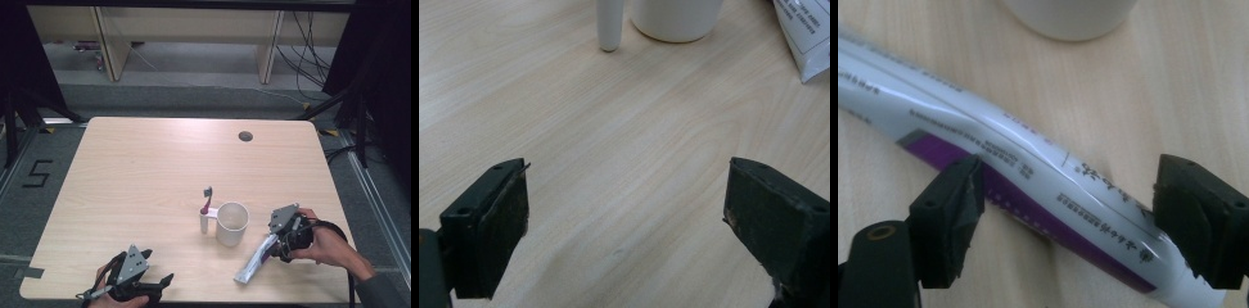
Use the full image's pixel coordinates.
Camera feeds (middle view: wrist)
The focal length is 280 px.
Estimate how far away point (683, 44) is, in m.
0.223
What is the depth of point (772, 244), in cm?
7.1
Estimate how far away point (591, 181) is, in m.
0.148
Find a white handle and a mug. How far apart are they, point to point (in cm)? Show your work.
White handle: at (609, 25), depth: about 19.2 cm
Mug: at (672, 15), depth: about 20.0 cm
Gap across the image: about 4.7 cm
Depth gap = 20.0 - 19.2 = 0.8 cm
Total distance = sqrt(gap across the image^2 + depth gap^2) = sqrt(4.7^2 + 0.8^2) = 4.8 cm
